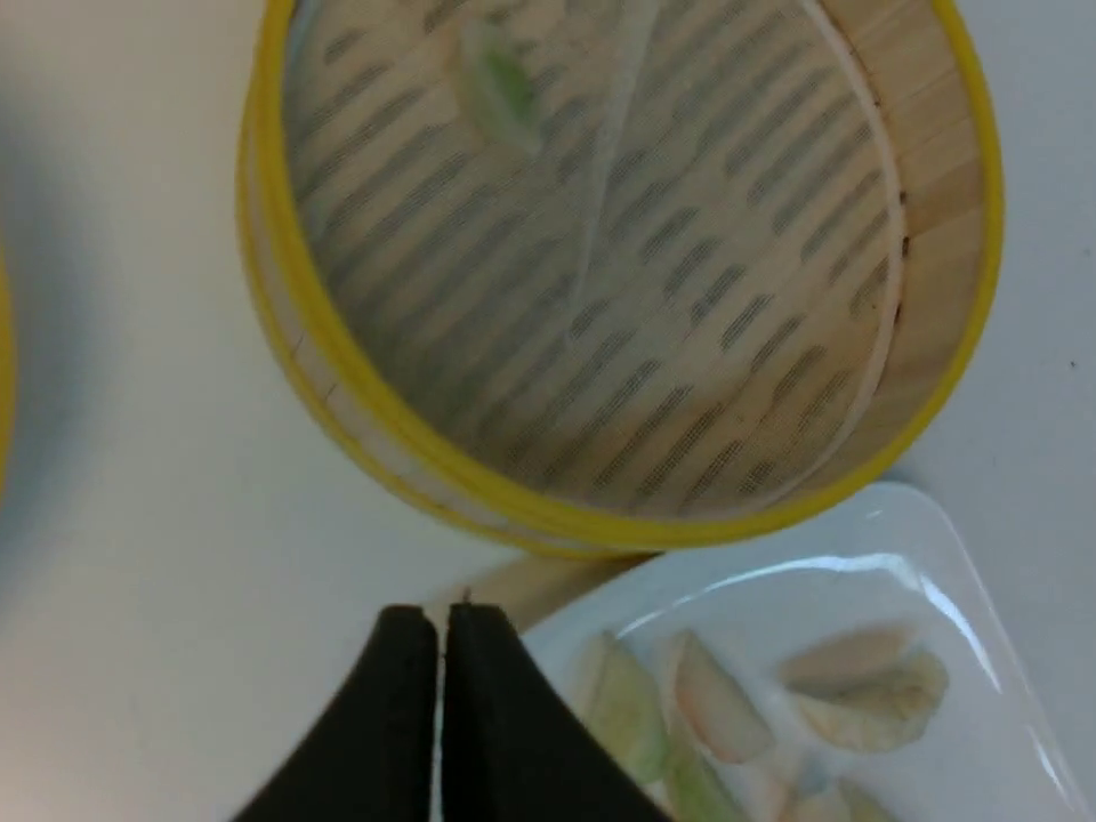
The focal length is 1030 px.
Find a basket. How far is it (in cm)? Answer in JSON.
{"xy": [370, 400], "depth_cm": 30.0}
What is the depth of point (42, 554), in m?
0.331
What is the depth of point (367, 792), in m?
0.077
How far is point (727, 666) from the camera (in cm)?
37.5
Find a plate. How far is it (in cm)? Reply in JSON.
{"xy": [829, 571], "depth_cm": 38.5}
